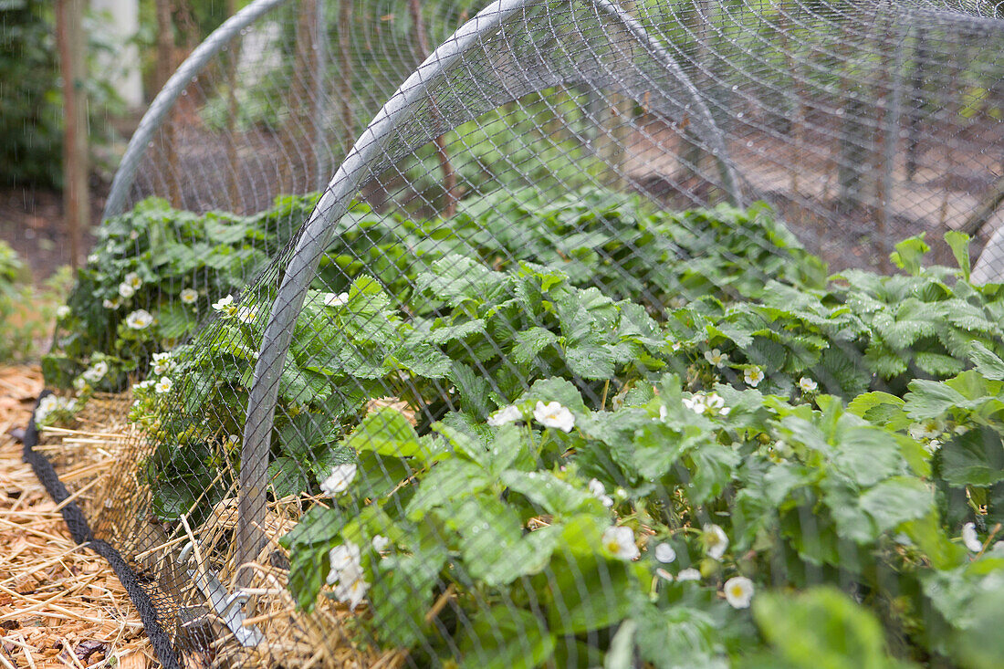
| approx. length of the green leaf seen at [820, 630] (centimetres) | 8.0 |
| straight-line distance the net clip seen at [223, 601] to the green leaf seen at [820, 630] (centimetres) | 50.9 |
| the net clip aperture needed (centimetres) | 2.7 |
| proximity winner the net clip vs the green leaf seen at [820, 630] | green leaf |
